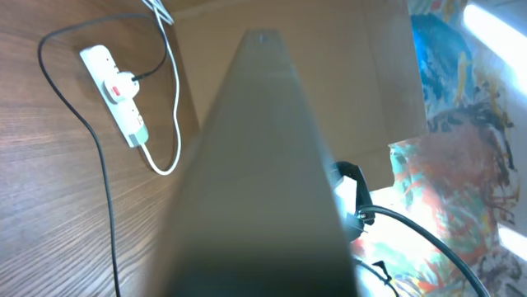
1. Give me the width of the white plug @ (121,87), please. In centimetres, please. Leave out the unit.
5.6
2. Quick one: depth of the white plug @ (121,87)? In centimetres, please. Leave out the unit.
49.1
